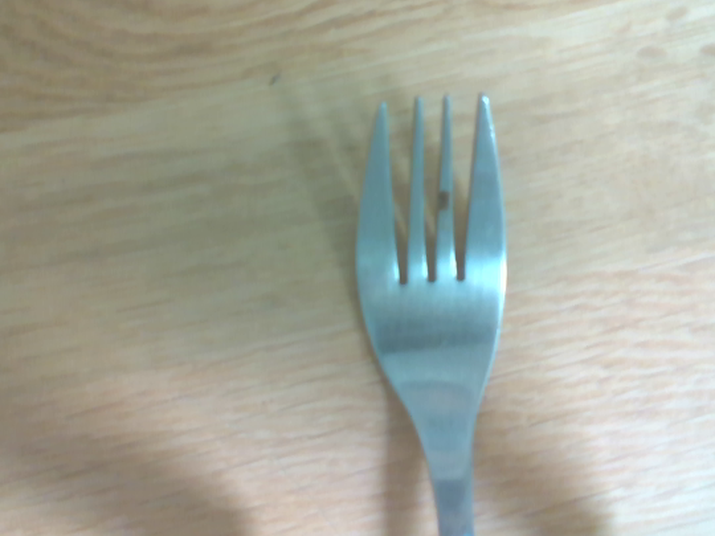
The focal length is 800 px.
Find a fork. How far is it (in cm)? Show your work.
Pixel: (432, 323)
Endpoints: (363, 314), (501, 314)
Span in the image = 501 - 363 = 138 px
Real span ≈ 2.5 cm
Depth = focal length · real span / span in the image = 800 · 2.5 / 138 = 14.5 cm
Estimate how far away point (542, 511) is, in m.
0.15
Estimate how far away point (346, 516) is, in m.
0.15
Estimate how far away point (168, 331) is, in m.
0.15
